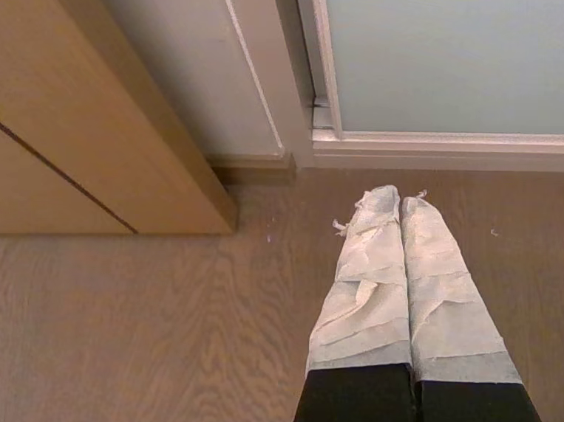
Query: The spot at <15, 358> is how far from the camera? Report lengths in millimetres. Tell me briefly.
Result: Looks like 790 millimetres.
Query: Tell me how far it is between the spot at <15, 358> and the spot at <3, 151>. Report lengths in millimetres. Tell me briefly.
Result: Around 374 millimetres.
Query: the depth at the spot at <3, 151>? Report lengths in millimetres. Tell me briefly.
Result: Depth: 581 millimetres.
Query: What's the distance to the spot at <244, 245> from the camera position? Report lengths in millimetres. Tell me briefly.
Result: Around 798 millimetres.
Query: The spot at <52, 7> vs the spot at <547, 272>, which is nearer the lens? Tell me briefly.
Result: Closer: the spot at <52, 7>
